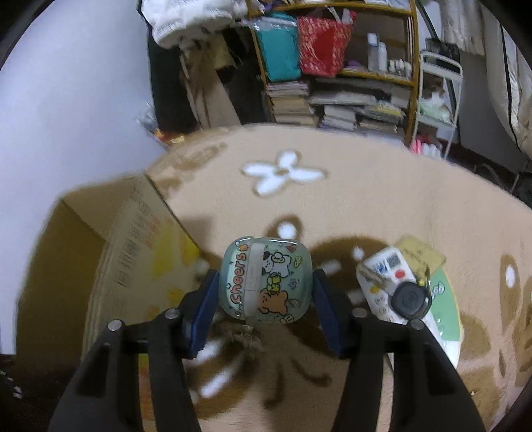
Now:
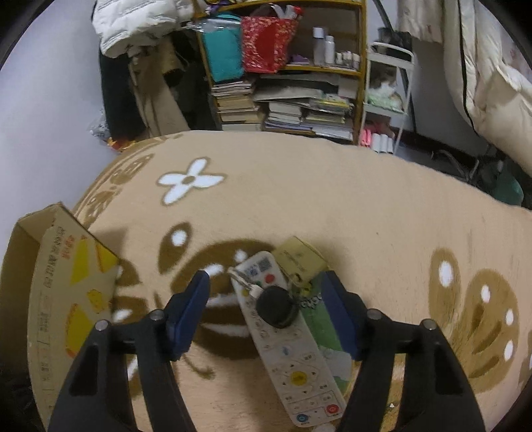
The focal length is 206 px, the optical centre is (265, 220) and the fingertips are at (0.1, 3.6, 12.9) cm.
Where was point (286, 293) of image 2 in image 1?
[420, 287]
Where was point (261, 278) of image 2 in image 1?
[391, 274]
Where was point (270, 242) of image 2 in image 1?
[384, 240]
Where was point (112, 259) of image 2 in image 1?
[195, 251]
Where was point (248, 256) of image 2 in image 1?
[369, 252]
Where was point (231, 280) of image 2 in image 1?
[357, 277]
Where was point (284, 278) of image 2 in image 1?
[412, 274]
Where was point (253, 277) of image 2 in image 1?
[383, 273]
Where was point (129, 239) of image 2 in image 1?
[216, 229]
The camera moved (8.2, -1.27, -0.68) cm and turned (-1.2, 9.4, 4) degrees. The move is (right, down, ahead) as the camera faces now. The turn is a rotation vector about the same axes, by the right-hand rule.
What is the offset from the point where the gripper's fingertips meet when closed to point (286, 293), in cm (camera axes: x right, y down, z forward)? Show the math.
Same point in image 1: (420, 287)
Lens distortion: too large to triangulate
Estimated depth ~ 13.9 cm
Right of the camera ~ 1.4 cm
Down from the camera ~ 5.2 cm
From the fingertips = (right, down, depth) - fingertips = (1.4, 5.2, 13.9) - (0.1, 3.6, 12.9) = (1.3, 1.6, 1.0) cm
If I closed now, would that point be between the fingertips? maybe
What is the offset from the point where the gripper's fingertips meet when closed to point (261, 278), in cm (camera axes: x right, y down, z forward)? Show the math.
Same point in image 1: (391, 274)
Lens distortion: too large to triangulate
Estimated depth ~ 15.8 cm
Right of the camera ~ -0.3 cm
Down from the camera ~ 4.6 cm
From the fingertips = (right, down, depth) - fingertips = (-0.3, 4.6, 15.8) - (0.1, 3.6, 12.9) = (-0.4, 1.0, 2.9) cm
If I closed now, would that point be between the fingertips? no
